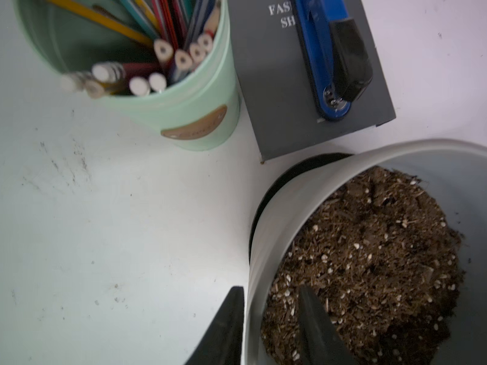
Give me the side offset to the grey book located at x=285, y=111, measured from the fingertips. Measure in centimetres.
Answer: 1.4 right
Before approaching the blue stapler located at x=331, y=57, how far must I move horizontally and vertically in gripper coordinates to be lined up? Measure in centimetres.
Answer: 5.9 right and 9.9 up
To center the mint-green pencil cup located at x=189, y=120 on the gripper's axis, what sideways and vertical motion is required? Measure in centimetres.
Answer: 6.1 left and 5.7 up
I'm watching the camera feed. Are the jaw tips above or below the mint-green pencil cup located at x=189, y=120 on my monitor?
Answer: below
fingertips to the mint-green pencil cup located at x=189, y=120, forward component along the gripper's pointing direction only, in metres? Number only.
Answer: 0.091
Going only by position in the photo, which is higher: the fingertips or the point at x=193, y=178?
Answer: the point at x=193, y=178
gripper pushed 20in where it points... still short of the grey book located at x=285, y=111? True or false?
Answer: false
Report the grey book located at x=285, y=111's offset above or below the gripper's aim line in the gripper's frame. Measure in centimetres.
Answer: 4.9 up
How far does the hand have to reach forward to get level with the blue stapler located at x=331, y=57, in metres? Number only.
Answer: 0.172
